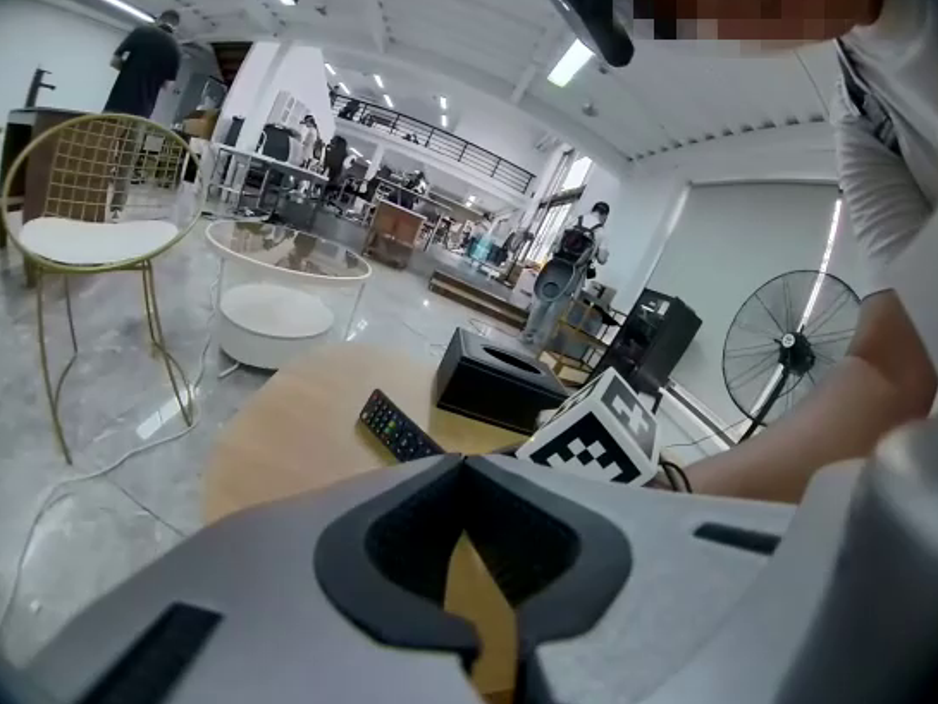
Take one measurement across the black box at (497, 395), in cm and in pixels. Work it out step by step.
Actual size ≈ 13.4 cm
Edges: (487, 422), (514, 351)
Size in the image = √((514 − 487)² + (422 − 351)²) = 76 px
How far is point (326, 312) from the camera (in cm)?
96.8
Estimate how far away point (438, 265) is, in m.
3.665
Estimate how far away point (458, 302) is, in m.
3.176
